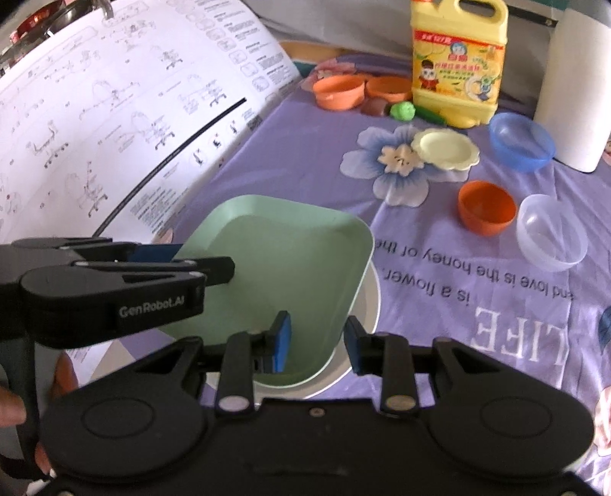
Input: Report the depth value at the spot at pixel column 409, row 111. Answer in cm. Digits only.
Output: 39.3
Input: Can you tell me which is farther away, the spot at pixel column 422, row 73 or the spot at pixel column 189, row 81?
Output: spot at pixel column 189, row 81
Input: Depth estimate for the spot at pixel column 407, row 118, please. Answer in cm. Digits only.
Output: 40.1
